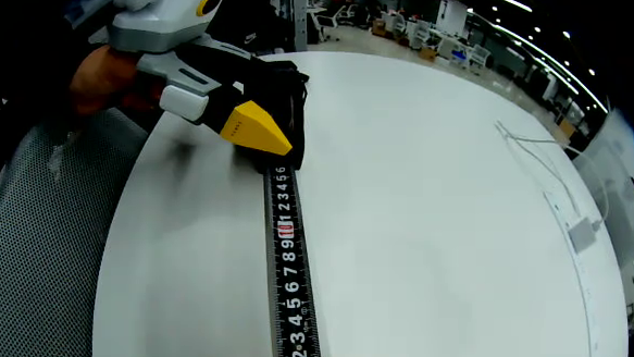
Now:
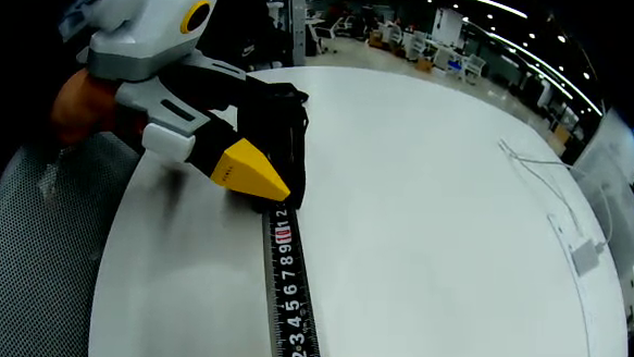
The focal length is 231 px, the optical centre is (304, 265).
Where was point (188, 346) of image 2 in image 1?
[191, 295]
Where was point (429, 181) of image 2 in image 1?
[423, 153]
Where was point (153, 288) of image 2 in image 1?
[160, 245]
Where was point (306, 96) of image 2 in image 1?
[306, 77]
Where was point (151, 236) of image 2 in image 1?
[160, 200]
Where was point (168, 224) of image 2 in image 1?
[176, 189]
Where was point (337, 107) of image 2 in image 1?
[338, 88]
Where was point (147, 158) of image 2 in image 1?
[157, 132]
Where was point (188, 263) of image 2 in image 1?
[195, 221]
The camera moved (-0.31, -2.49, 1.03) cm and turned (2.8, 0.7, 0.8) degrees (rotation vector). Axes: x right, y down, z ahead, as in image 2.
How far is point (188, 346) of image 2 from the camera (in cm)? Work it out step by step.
Same point in image 1: (191, 295)
Lens distortion: too large to triangulate
Estimated depth: about 13.3 cm
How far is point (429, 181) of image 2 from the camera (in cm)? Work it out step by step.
Same point in image 1: (423, 153)
Lens distortion: too large to triangulate
Estimated depth: about 19.0 cm
